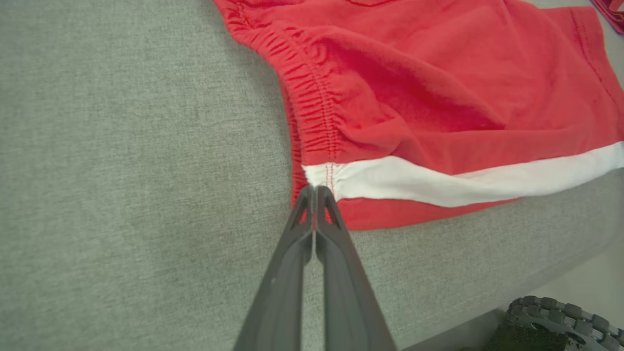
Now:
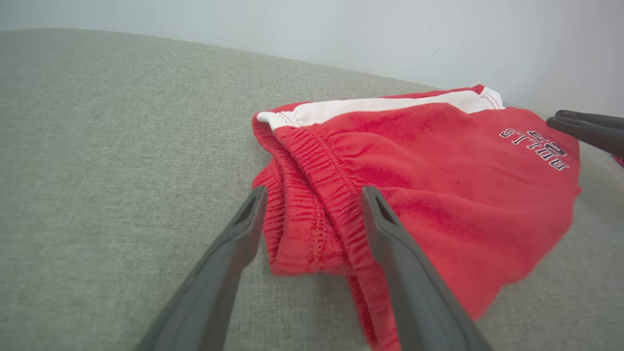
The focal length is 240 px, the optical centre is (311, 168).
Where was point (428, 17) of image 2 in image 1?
out of view
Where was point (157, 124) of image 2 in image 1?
out of view
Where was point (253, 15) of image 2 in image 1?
out of view
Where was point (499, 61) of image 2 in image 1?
out of view
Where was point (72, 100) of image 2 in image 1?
out of view
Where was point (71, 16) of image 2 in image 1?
out of view
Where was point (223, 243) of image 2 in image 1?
on the gripper
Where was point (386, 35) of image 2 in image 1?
out of view
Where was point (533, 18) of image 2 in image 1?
out of view
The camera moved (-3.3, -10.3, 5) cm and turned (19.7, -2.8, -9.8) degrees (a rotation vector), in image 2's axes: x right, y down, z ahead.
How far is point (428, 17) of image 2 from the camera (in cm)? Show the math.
Same point in image 1: out of view, so can't triangulate
Depth ≈ 40.7 cm
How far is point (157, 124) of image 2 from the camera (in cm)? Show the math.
Same point in image 1: out of view, so can't triangulate
Depth ≈ 15.3 cm
